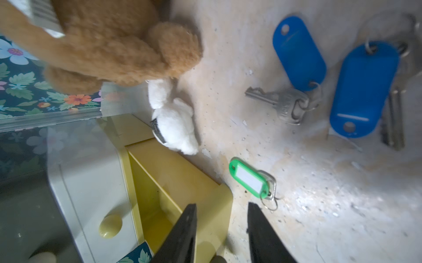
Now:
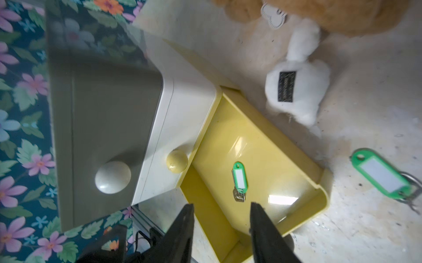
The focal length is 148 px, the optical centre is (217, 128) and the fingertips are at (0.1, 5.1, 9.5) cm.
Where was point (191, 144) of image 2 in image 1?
[125, 203]
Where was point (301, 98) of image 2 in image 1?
[168, 137]
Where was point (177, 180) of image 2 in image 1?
[136, 236]
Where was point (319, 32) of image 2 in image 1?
[167, 80]
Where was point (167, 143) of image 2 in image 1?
[92, 215]
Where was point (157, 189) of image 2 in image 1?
[114, 255]
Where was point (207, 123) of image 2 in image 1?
[129, 180]
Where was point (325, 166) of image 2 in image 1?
[222, 182]
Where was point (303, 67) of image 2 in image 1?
[159, 113]
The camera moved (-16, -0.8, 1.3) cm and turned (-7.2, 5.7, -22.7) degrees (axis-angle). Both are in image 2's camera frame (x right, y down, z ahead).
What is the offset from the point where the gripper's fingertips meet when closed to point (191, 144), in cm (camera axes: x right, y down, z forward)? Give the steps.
Match in image 1: (125, 203)
Lens distortion: small
Without the rotation = (125, 203) rotated by (7.2, -5.7, 22.7) degrees = (88, 141)
Disparity in x = 88 - 191 = -103 px
Pixels from centre = 88 - 217 = -129 px
Depth = (focal length × move right - pixels from centre × move ahead) / disparity = (148 × (-16) - (-129) × 1.3) / (-103) = (-2368 - (-167.7)) / (-103) = -2200.3 / (-103) = 21.4 cm
Right of the camera = (x - centre x) × depth / focal length = (191 - 217) × 21.4 / 148 = -3.8 cm
Down from the camera = (y - centre y) × depth / focal length = (144 - 128) × 21.4 / 148 = 2.3 cm
From the fingertips = (right, down, depth) - fingertips = (-3.8, 2.3, 21.4) - (0.1, 5.1, 9.5) = (-3.9, -2.8, 11.9) cm
Between the fingers? no
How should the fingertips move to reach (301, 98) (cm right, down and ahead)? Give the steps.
Match in image 1: (168, 137)
Lens distortion: small
Without the rotation = (168, 137) rotated by (7.2, -5.7, 22.7) degrees = (155, 95)
Disparity in x = 155 - 301 = -146 px
Pixels from centre = 155 - 217 = -62 px
Depth = (focal length × move right - pixels from centre × move ahead) / disparity = (148 × (-16) - (-62) × 1.3) / (-146) = (-2368 - (-80.6)) / (-146) = -2287.4 / (-146) = 15.7 cm
Right of the camera ≈ 8.8 cm
Down from the camera ≈ -3.0 cm
From the fingertips = (right, down, depth) - fingertips = (8.8, -3.0, 15.7) - (0.1, 5.1, 9.5) = (8.7, -8.1, 6.2) cm
Between the fingers? no
